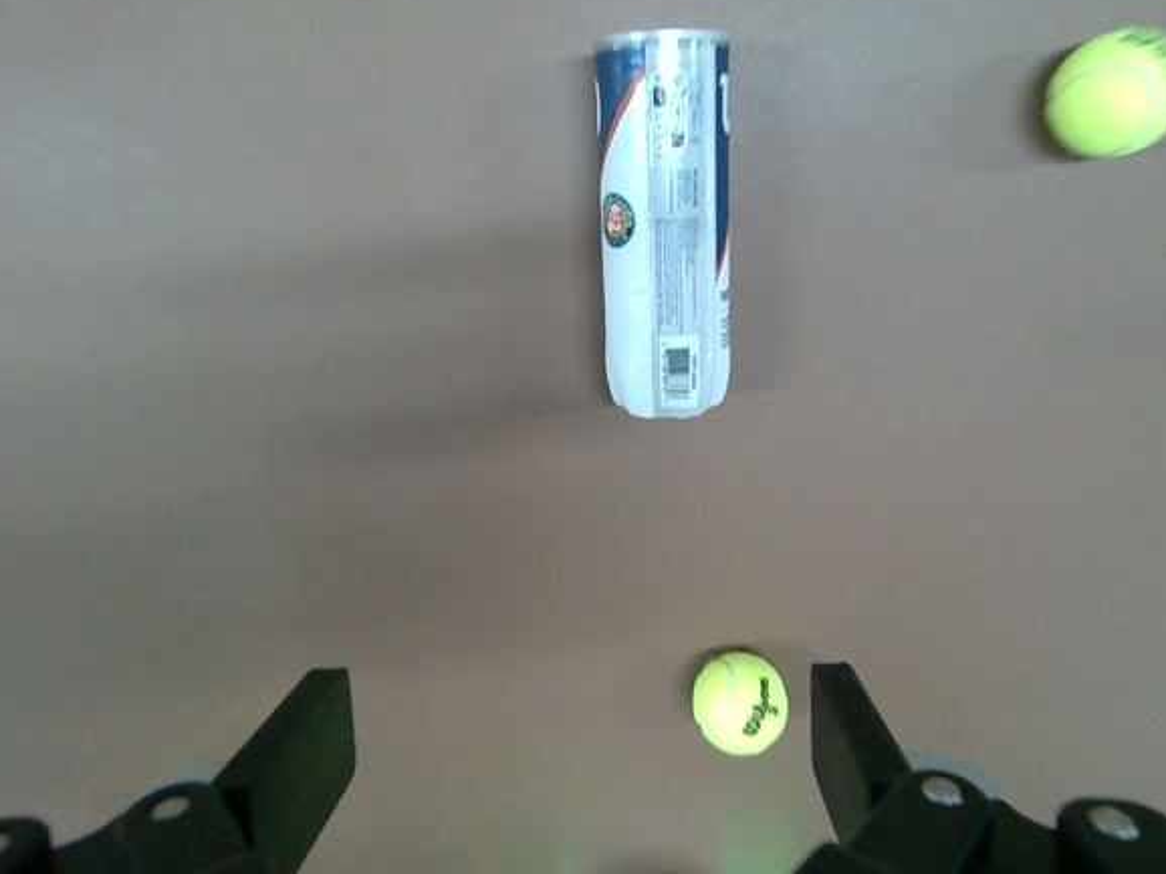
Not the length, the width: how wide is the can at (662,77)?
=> 7.0 centimeters
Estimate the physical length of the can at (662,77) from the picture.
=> 20.8 centimeters
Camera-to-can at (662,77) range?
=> 40.1 centimeters
